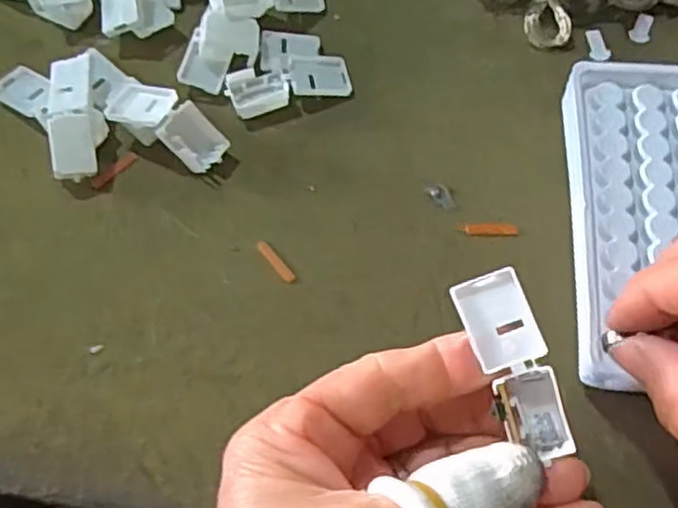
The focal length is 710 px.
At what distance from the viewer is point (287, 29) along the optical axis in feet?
1.087

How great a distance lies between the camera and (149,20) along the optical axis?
322 mm

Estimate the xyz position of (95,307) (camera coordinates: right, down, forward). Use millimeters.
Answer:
(-95, 21, 279)

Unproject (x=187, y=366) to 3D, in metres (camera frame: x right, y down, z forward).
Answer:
(-0.058, 0.043, 0.274)

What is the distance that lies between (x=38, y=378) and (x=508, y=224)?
0.642 feet

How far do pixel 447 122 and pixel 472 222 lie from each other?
0.050 m

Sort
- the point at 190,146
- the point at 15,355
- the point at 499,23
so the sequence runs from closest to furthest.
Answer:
the point at 15,355, the point at 190,146, the point at 499,23

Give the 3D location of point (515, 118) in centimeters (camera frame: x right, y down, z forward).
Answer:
(7.9, -6.1, 31.7)

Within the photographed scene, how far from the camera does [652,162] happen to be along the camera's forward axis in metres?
0.276

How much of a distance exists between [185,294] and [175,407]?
0.044 m

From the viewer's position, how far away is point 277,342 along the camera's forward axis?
278mm

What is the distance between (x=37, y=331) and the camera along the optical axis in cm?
27.3

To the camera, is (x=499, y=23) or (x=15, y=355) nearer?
(x=15, y=355)

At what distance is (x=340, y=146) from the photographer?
31.2 centimetres

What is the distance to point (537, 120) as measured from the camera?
0.314m

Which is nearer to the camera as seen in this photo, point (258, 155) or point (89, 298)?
point (89, 298)

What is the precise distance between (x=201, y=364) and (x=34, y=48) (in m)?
0.172

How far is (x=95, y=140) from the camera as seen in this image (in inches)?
11.84

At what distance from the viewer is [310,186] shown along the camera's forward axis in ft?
0.996

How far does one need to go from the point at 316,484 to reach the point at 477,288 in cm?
7.2

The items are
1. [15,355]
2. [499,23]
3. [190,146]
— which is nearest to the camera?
[15,355]

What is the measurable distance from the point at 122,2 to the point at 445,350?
0.218 metres
